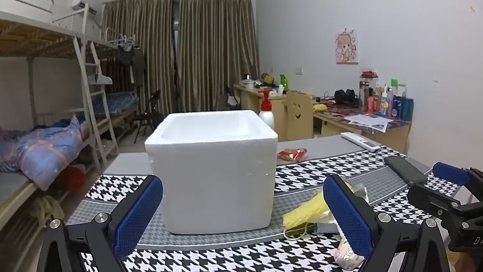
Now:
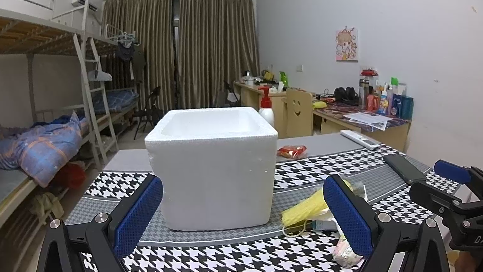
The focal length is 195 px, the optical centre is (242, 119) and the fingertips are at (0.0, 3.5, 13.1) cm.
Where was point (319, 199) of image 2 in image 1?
[320, 202]
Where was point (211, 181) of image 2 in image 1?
[211, 186]
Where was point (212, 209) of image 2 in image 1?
[212, 213]
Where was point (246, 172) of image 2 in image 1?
[246, 177]
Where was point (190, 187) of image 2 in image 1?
[189, 192]
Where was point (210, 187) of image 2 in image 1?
[209, 192]
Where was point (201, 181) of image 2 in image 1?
[200, 186]
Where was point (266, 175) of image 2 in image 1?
[267, 178]
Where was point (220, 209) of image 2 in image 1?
[220, 213]
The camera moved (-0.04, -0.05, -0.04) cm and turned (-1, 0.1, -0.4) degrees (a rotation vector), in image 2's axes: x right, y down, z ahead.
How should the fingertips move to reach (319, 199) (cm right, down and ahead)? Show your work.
Same point in image 1: (320, 202)
Lens distortion: too large to triangulate
Depth ≈ 25.5 cm
Right of the camera ≈ 11.4 cm
Down from the camera ≈ 11.8 cm
From the fingertips = (right, down, depth) − fingertips = (11.4, 11.8, 25.5) − (0.0, 3.5, 13.1) = (11.4, 8.3, 12.4) cm
Between the fingers? no
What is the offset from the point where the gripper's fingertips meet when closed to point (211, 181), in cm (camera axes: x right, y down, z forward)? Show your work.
Same point in image 1: (211, 186)
Lens distortion: small
Without the rotation = (211, 186) rotated by (1, -0.1, 0.4) degrees = (210, 182)
Disparity in x = 210 − 211 = -1 px, too small to triangulate
Depth ≈ 24.9 cm
Right of the camera ≈ -4.0 cm
Down from the camera ≈ 8.3 cm
From the fingertips = (right, down, depth) − fingertips = (-4.0, 8.3, 24.9) − (0.0, 3.5, 13.1) = (-4.0, 4.8, 11.8) cm
Between the fingers? no
